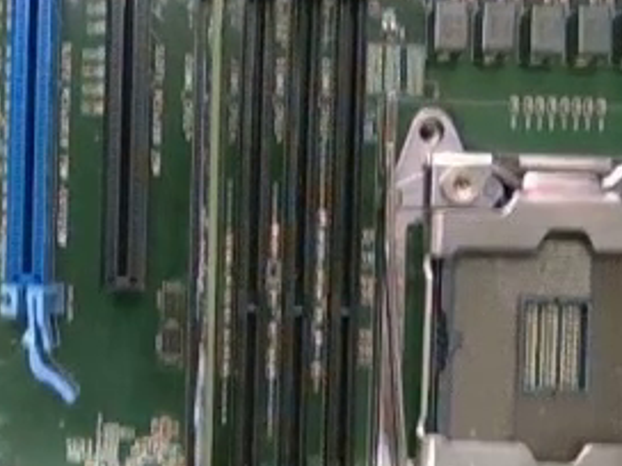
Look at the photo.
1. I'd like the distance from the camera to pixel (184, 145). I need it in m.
It's about 0.201 m away.
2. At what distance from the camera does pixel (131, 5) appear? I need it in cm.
That's 19.8 cm.
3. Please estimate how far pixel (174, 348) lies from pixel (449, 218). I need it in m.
Looks like 0.066 m.
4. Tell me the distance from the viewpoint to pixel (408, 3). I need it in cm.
I'd say 20.9 cm.
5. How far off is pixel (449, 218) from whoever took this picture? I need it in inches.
I'd say 7.9 in.
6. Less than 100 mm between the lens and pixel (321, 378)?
no
